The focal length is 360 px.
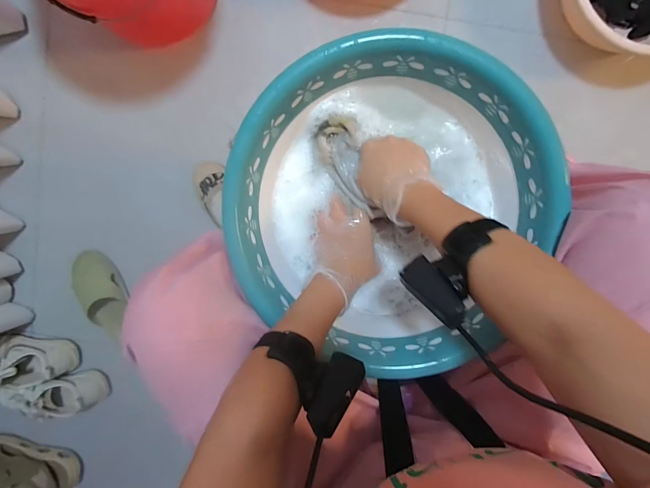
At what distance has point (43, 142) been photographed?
0.773 meters

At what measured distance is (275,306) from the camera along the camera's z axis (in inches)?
16.46

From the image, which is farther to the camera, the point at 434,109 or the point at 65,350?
the point at 65,350

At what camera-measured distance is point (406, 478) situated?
0.242 meters

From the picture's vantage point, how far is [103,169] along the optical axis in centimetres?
83.6

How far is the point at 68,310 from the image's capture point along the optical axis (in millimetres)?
854

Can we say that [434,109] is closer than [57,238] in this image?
Yes

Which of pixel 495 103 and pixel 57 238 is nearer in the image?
pixel 495 103

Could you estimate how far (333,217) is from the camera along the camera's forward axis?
0.473m

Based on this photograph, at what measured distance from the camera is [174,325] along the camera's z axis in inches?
13.14

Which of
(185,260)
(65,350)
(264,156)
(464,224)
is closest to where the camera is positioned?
(464,224)

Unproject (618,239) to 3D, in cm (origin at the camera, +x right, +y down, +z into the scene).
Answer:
(26.5, -0.4, 32.1)

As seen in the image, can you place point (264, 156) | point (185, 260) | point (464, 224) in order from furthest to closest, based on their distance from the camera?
point (264, 156) → point (185, 260) → point (464, 224)

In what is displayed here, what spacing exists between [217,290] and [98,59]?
0.694 m

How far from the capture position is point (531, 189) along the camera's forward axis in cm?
40.8

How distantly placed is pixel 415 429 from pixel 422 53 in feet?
1.388

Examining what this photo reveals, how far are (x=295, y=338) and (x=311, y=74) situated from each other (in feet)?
0.916

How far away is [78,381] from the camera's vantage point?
75.9 centimetres

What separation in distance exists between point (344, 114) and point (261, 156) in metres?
0.117

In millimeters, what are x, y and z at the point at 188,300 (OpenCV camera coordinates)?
(-130, 54, 342)

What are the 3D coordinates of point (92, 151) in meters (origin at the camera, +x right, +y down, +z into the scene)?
(-0.526, -0.209, 0.815)

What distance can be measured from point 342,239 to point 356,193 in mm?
62

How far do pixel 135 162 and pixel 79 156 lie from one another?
0.110 m
